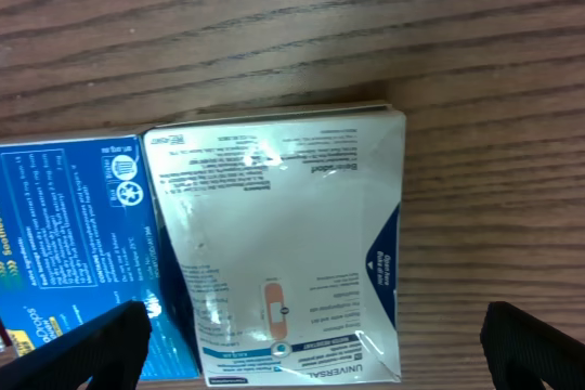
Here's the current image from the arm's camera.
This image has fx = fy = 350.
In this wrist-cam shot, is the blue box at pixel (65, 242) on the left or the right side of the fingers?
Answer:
Easy: left.
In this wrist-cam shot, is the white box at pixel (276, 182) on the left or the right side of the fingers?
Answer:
Easy: left.
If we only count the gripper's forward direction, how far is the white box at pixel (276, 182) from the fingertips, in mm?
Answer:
Around 33 millimeters forward.
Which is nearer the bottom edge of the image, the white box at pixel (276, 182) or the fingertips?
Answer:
The fingertips are closer to the bottom edge than the white box at pixel (276, 182).
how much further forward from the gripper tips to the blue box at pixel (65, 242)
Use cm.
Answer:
3.9 centimeters.
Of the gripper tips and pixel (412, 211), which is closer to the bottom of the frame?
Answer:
The gripper tips are nearer the bottom of the frame than pixel (412, 211).
